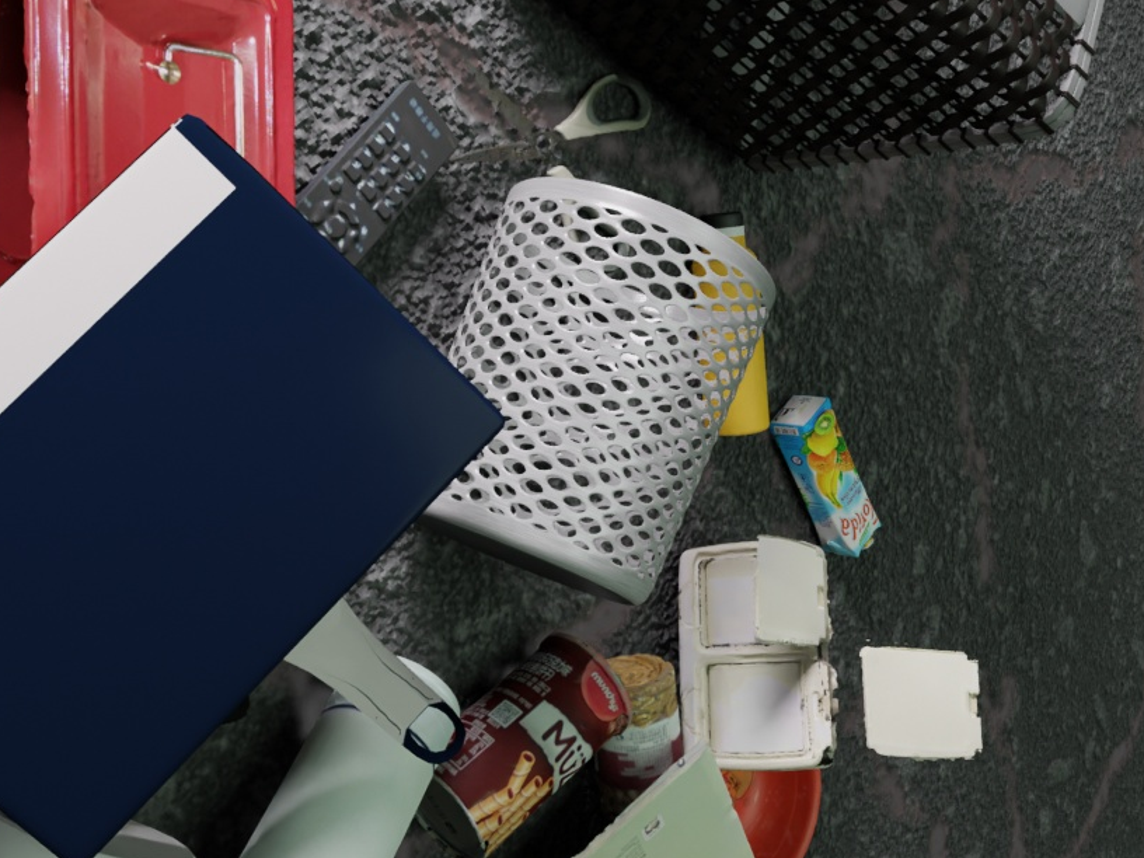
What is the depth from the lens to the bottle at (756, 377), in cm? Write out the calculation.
Edges: (728, 212), (746, 435)
Real size across the line of sight ≈ 14.7 cm
Size in pixels = sqrt((746 - 728)^2 + (435 - 212)^2) = 224 px
Focal length ≈ 1290 px
Distance from the camera = focal length * real size / size in pixels = 1290 * 14.7 / 224 = 84.7 cm
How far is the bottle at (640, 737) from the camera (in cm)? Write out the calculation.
Edges: (618, 655), (617, 813)
Real size across the line of sight ≈ 9.9 cm
Size in pixels = sqrt((618 - 617)^2 + (813 - 655)^2) = 158 px
Distance from the camera = focal length * real size / size in pixels = 1290 * 9.9 / 158 = 80.8 cm
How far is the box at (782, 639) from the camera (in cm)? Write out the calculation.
Edges: (678, 660), (977, 662)
Real size across the line of sight ≈ 17.9 cm
Size in pixels = sqrt((977 - 678)^2 + (662 - 660)^2) = 299 px
Distance from the camera = focal length * real size / size in pixels = 1290 * 17.9 / 299 = 77.2 cm
